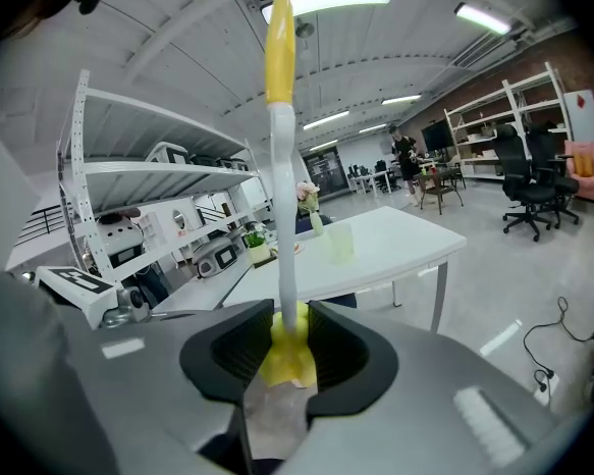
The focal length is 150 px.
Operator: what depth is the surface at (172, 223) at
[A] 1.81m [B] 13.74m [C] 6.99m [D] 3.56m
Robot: [D] 3.56m
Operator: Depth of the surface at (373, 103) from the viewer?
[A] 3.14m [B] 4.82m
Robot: [A] 3.14m
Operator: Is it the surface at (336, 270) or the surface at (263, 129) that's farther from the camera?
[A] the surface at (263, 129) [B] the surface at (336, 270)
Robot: [A] the surface at (263, 129)
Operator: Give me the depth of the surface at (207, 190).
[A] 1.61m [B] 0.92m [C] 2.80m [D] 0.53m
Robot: [A] 1.61m
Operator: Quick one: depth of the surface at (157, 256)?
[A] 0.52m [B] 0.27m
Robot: [A] 0.52m
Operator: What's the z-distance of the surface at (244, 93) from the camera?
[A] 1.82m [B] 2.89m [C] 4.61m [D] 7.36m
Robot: [A] 1.82m
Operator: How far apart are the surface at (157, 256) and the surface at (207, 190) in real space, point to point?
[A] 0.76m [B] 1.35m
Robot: [B] 1.35m
